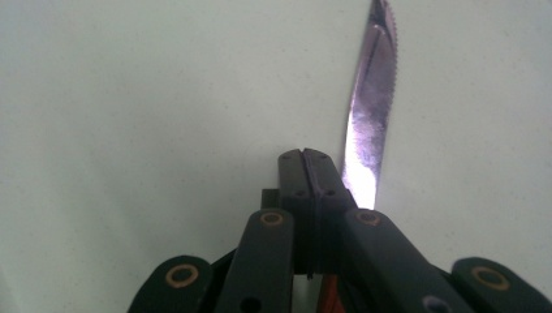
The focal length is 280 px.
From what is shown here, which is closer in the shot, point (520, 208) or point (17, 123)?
point (520, 208)

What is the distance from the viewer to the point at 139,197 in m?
0.12

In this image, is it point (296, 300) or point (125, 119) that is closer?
point (296, 300)

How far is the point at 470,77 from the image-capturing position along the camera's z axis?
113 millimetres

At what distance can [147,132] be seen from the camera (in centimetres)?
12.0

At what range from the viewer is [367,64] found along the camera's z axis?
0.384 feet

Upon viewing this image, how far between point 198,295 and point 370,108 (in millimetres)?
93

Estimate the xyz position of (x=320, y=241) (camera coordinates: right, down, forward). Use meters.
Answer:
(0.013, 0.024, 0.079)

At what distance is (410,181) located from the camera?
109 mm

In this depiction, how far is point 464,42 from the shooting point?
0.12 metres

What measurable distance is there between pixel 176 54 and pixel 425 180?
116 millimetres

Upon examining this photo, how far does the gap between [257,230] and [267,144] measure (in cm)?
5.4

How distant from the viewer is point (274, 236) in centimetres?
6.5

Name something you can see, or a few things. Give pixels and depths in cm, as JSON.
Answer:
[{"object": "serrated steel knife blade", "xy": [366, 123], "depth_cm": 11.4}]

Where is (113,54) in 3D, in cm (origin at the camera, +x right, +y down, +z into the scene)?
(-7.3, -4.6, 12.7)

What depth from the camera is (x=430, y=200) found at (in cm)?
10.8

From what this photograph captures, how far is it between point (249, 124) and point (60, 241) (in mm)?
92
